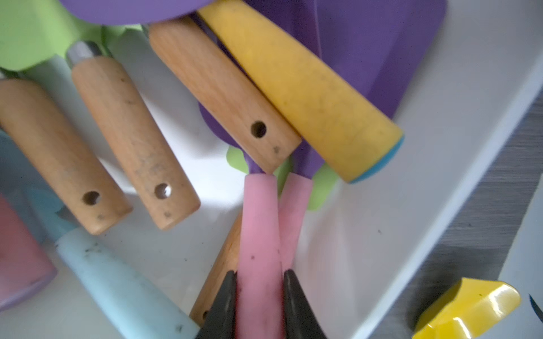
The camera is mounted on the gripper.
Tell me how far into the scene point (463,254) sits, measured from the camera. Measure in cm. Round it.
roughly 17 cm
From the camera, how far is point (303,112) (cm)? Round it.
roughly 7 cm
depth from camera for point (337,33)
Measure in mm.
roughly 92 mm
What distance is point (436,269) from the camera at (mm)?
roughly 172 mm
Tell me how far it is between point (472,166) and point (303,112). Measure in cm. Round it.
roughly 6 cm
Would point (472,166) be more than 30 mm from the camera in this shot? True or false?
true
